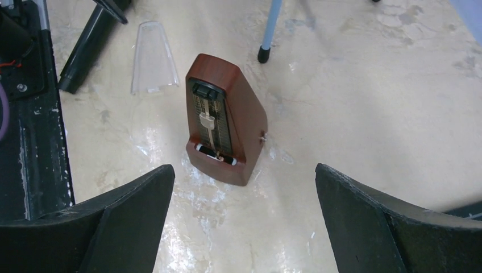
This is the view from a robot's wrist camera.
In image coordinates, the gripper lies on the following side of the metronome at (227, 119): right.
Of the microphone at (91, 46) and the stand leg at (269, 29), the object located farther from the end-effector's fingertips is the microphone.
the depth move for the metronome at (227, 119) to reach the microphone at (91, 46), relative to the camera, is farther
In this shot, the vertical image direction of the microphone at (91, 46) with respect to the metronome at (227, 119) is up.
